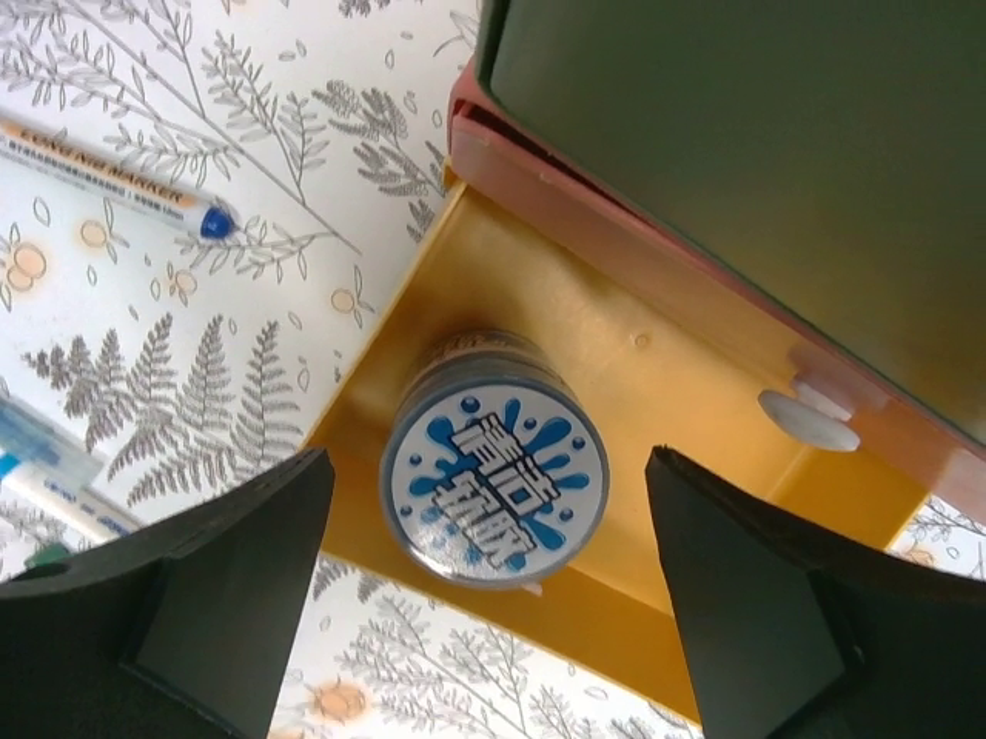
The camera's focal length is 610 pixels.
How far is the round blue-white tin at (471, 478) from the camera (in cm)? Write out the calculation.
Actual size ≈ 6.2 cm
Endpoints: (396, 536), (573, 401)
Apparent size = √((573 - 396)² + (536 - 401)²) = 223 px
Depth = focal length × actual size / apparent size = 610 × 6.2 / 223 = 17.0 cm
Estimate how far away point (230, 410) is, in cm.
22.8
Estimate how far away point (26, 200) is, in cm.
20.6
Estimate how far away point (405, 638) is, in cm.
25.7
